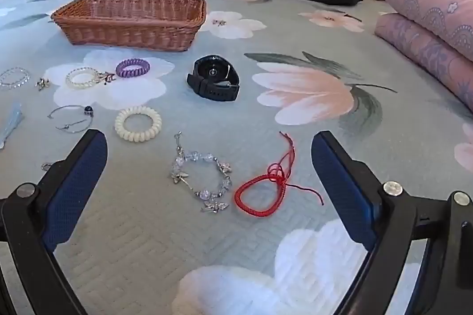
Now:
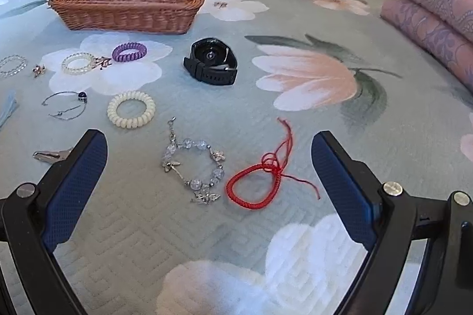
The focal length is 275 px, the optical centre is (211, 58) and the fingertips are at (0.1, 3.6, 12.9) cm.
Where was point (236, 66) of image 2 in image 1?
[238, 83]
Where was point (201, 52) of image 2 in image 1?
[204, 69]
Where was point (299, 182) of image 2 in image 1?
[303, 190]
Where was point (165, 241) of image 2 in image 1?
[178, 249]
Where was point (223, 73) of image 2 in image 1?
[225, 89]
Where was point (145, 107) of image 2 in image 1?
[151, 121]
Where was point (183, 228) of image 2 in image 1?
[195, 236]
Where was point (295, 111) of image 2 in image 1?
[296, 125]
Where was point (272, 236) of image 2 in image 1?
[280, 241]
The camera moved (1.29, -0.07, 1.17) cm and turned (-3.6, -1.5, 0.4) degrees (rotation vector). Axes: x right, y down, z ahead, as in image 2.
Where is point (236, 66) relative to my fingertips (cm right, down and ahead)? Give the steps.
Same point in image 1: (238, 83)
Lens distortion: small
Without the rotation = (238, 83) rotated by (3.6, 1.5, -0.4) degrees = (245, 65)
Disparity in x = 245 - 236 = 9 px, too small to triangulate
Depth: about 33.1 cm
Right of the camera = (x - centre x) * depth / focal length = (236 - 211) * 33.1 / 275 = 3.0 cm
Down from the camera = (y - centre y) * depth / focal length = (66 - 58) * 33.1 / 275 = 1.0 cm
From the fingertips = (right, down, depth) - fingertips = (3.0, 1.0, 33.1) - (0.1, 3.6, 12.9) = (2.9, -2.6, 20.2) cm
Between the fingers? no
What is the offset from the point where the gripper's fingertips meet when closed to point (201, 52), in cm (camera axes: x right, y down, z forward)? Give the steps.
Same point in image 1: (204, 69)
Lens distortion: small
Without the rotation = (204, 69) rotated by (3.6, 1.5, -0.4) degrees = (211, 52)
Disparity in x = 211 - 201 = 10 px
Pixels from centre = 211 - 211 = 0 px
Depth = (focal length * move right - pixels from centre * move ahead) / disparity = (275 * 1.29 - 0 * 1.17) / 10 = (354.75 - 0) / 10 = 354.75 / 10 = 35.5 cm
Right of the camera = (x - centre x) * depth / focal length = (201 - 211) * 35.5 / 275 = -1.3 cm
Down from the camera = (y - centre y) * depth / focal length = (52 - 58) * 35.5 / 275 = -0.8 cm
From the fingertips = (right, down, depth) - fingertips = (-1.3, -0.8, 35.5) - (0.1, 3.6, 12.9) = (-1.4, -4.4, 22.6) cm
Between the fingers? no
